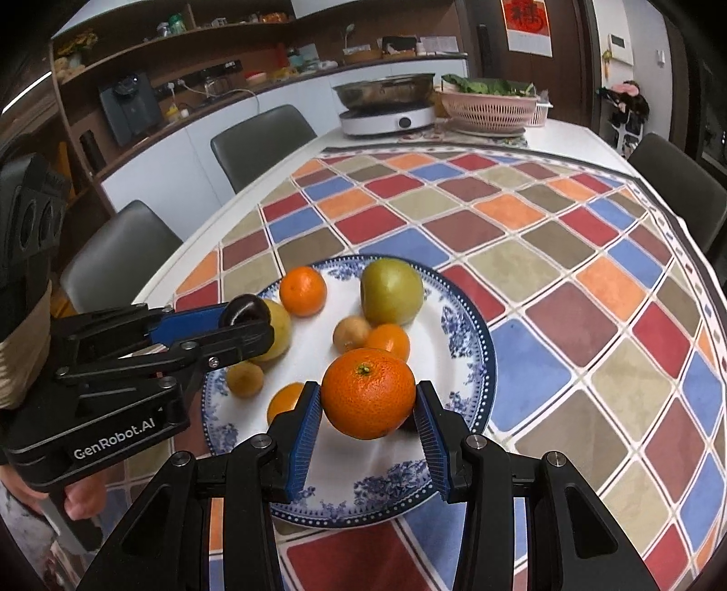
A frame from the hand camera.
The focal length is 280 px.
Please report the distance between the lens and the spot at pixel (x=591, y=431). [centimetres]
12.5 centimetres.
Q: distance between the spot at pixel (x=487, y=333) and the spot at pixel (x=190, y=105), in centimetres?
165.1 centimetres.
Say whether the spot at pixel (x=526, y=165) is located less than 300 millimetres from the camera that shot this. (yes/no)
No.
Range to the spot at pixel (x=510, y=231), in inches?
10.3 inches.
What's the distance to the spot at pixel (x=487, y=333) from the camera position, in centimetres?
17.5 centimetres.
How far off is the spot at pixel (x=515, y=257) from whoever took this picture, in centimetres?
23.5 centimetres.
